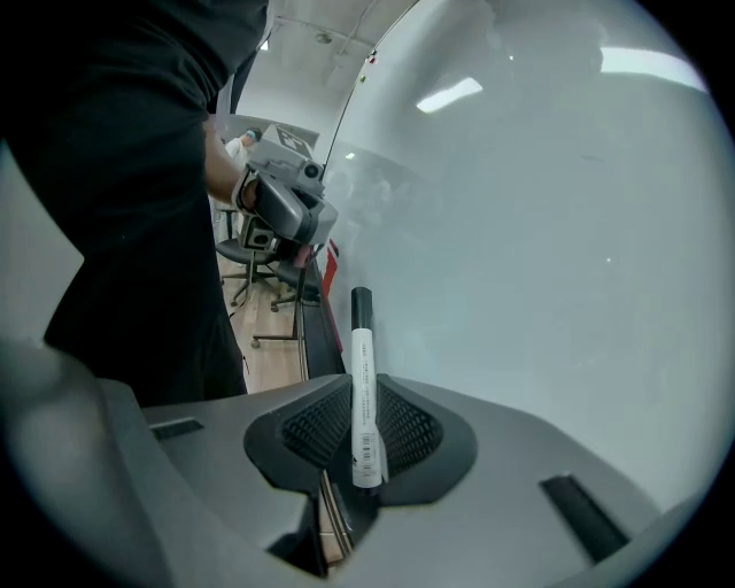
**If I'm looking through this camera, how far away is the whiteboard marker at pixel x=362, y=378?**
I'd say 110 millimetres.

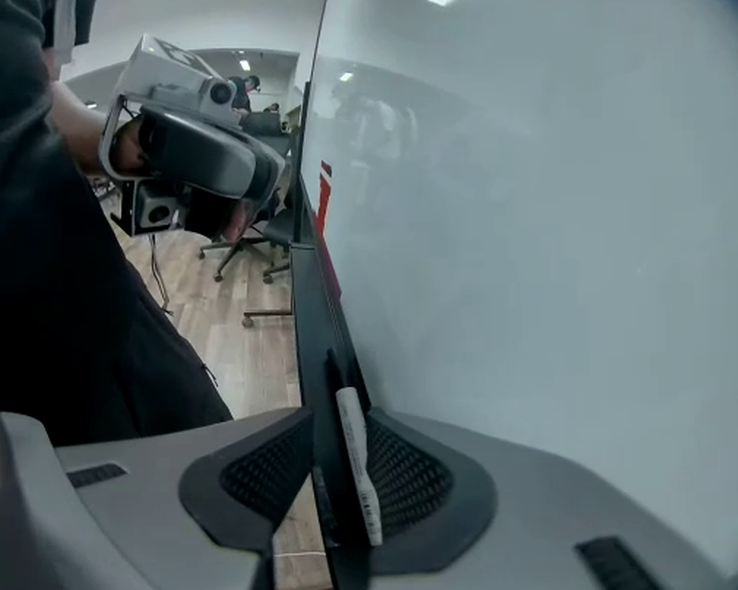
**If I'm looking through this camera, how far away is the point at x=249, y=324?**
I'd say 1591 millimetres.

